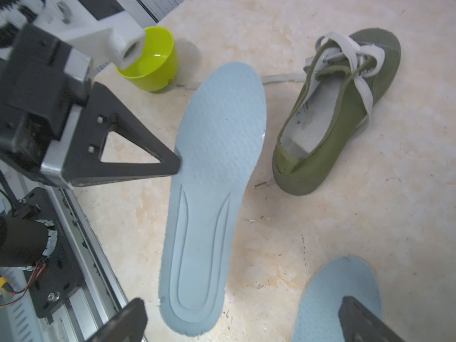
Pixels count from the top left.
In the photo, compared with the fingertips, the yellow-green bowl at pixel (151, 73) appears higher.
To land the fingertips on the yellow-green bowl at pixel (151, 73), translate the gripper 154 mm left, 96 mm up and 303 mm forward.
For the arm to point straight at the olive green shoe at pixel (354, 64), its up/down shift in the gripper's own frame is 101 mm up.
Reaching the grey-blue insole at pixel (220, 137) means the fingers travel 21 mm left, 47 mm up and 102 mm forward.
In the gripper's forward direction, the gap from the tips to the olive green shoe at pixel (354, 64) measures 177 mm.
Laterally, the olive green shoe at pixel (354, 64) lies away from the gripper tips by 113 mm right.
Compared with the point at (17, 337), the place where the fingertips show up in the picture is higher.
